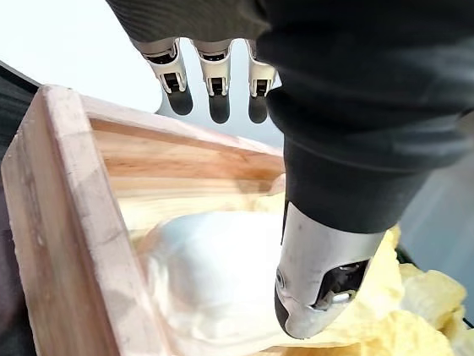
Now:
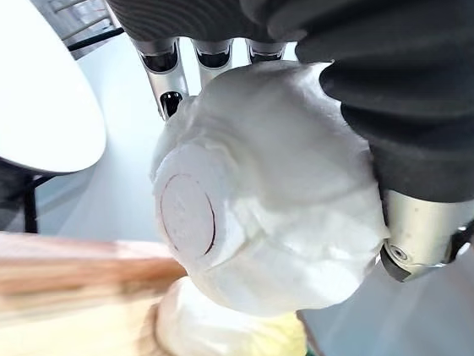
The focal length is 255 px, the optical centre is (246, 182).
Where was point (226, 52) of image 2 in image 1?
on the gripper
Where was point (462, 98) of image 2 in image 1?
on the gripper
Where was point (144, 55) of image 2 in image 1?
on the gripper
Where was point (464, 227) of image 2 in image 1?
on the gripper
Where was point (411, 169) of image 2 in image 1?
on the gripper
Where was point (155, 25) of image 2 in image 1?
on the gripper
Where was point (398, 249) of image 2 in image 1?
on the gripper
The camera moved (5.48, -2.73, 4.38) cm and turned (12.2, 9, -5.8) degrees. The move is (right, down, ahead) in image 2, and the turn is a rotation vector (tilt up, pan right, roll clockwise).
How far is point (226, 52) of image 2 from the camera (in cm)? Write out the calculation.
Same point in image 1: it moves with the camera, so can't triangulate
Depth by eye ≈ 13.1 cm
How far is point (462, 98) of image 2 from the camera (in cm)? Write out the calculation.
Same point in image 1: it moves with the camera, so can't triangulate
Depth by eye ≈ 4.8 cm
